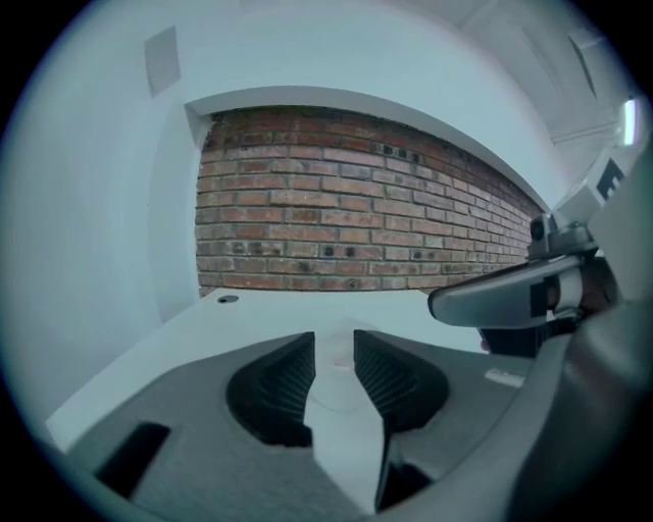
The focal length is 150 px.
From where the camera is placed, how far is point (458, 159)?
56.5 cm

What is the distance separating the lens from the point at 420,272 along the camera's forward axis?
0.614m

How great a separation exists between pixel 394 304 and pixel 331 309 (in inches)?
8.40

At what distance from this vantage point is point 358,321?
373 mm

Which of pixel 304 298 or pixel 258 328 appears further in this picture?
pixel 304 298

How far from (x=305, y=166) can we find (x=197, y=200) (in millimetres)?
438

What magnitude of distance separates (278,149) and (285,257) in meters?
0.403

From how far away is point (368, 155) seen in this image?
521 millimetres

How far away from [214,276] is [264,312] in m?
0.305

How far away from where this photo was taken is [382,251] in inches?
22.76

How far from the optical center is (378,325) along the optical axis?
355mm

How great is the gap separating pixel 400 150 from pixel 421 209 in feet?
0.876

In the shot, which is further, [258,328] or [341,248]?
[341,248]

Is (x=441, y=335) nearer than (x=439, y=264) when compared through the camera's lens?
Yes

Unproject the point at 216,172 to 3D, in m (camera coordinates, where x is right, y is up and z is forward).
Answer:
(-0.424, 0.333, 0.463)

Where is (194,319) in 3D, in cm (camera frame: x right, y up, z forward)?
(-33.0, -14.7, 29.5)

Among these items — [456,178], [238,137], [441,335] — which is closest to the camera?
[441,335]

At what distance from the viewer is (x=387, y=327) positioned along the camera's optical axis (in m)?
0.345

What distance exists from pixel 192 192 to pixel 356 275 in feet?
2.349

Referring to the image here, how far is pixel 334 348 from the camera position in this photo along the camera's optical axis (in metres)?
0.272

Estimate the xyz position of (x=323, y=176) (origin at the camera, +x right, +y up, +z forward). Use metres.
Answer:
(-0.017, 0.300, 0.514)

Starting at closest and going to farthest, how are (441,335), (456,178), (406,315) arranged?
(441,335)
(406,315)
(456,178)

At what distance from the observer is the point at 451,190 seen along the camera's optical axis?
1.914ft
